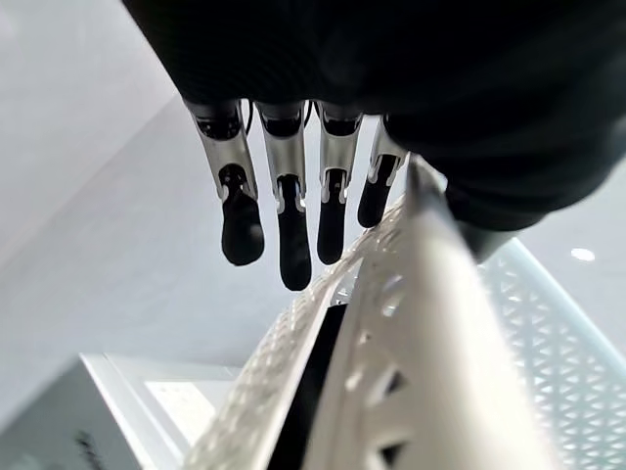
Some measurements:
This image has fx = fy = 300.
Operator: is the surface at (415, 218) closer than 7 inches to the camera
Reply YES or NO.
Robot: YES
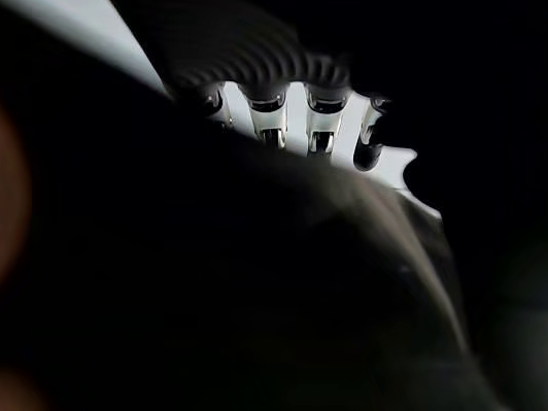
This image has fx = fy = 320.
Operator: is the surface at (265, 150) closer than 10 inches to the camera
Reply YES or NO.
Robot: YES
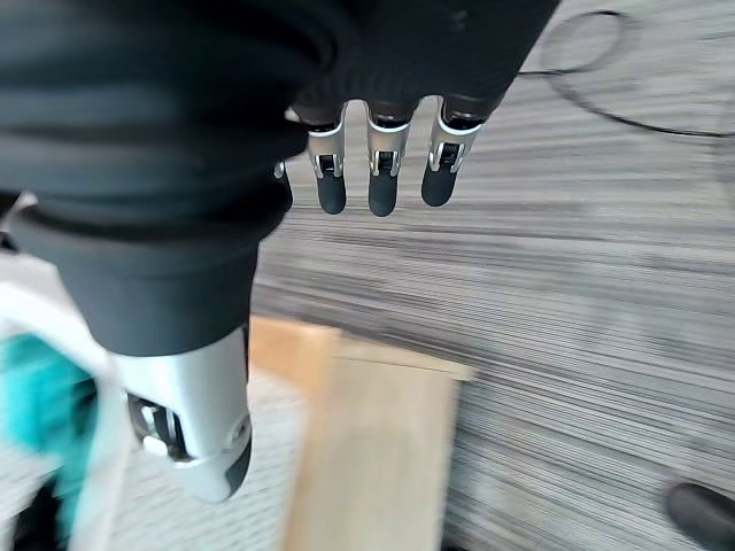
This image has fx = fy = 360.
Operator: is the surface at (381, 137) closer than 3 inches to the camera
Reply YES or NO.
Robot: NO
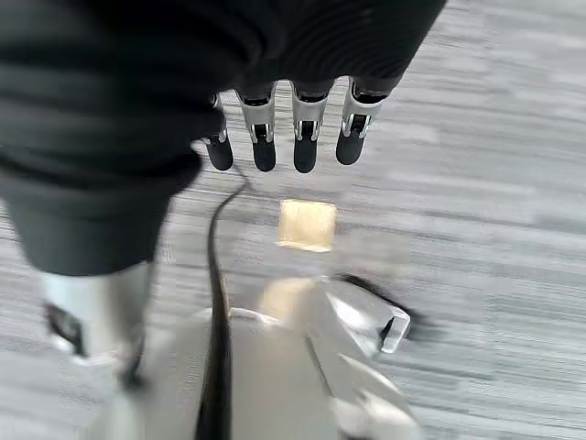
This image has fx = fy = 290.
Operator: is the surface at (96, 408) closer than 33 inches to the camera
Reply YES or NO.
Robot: YES
